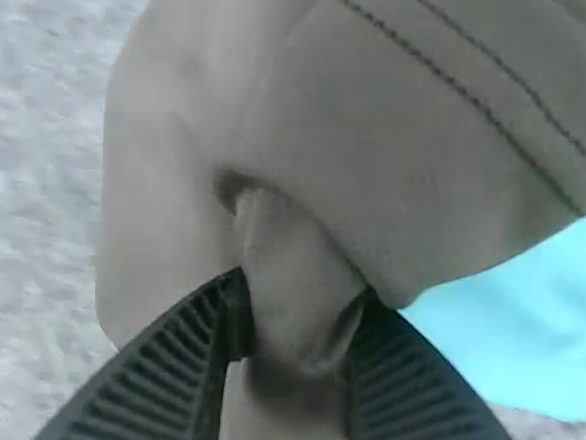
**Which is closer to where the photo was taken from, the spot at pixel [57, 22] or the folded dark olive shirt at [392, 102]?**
The folded dark olive shirt at [392, 102]

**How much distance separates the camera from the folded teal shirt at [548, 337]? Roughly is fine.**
Roughly 252 mm

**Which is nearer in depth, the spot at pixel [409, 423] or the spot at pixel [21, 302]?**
The spot at pixel [409, 423]

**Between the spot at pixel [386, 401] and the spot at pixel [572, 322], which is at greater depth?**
The spot at pixel [572, 322]

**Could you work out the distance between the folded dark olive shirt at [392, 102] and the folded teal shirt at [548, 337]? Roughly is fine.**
Roughly 181 mm

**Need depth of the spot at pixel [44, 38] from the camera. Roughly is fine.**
Roughly 225 mm

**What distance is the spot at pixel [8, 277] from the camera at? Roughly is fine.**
Roughly 246 mm

